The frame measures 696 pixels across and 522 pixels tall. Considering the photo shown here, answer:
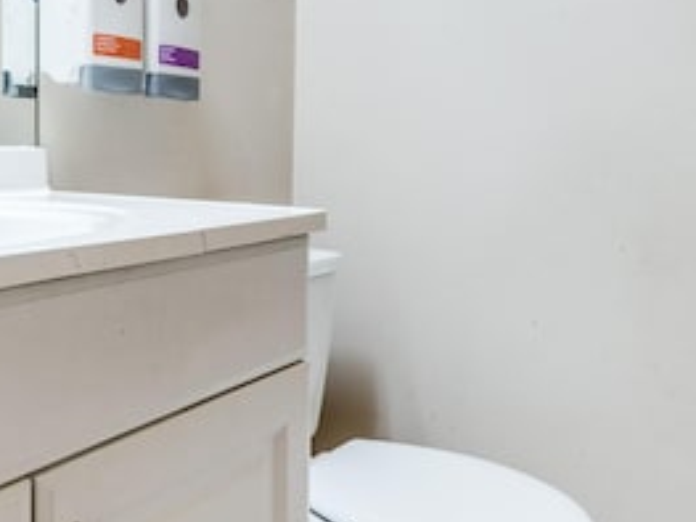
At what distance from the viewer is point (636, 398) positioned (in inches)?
57.2

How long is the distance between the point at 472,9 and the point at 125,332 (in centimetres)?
110

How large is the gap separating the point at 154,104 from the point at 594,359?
0.87m

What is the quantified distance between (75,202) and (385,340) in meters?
0.78

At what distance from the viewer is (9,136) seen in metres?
1.15

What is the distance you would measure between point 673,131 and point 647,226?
156mm

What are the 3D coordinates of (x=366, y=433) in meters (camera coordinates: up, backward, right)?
(-0.34, -1.66, 0.02)

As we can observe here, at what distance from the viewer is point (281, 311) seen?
84 centimetres

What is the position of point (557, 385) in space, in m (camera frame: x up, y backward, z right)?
(-0.21, -1.50, 0.34)

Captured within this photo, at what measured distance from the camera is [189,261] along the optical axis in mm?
684

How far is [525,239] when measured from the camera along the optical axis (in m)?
1.50

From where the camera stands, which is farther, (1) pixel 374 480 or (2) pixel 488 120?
(2) pixel 488 120

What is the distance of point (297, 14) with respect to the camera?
5.52 feet

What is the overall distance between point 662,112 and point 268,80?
707mm

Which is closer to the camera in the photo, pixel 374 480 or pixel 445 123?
pixel 374 480

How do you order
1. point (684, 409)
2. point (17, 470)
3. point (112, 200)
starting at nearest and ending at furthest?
point (17, 470)
point (112, 200)
point (684, 409)

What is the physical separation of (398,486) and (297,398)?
1.26 feet

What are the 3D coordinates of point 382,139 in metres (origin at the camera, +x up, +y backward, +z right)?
(0.24, -1.60, 0.06)

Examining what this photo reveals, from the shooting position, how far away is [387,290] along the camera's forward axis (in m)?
1.61

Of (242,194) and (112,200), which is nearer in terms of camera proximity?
(112,200)

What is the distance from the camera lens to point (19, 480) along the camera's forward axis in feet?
1.72

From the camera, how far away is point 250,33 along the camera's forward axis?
61.8 inches

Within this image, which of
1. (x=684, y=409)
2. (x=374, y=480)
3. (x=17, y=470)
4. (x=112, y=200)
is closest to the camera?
(x=17, y=470)
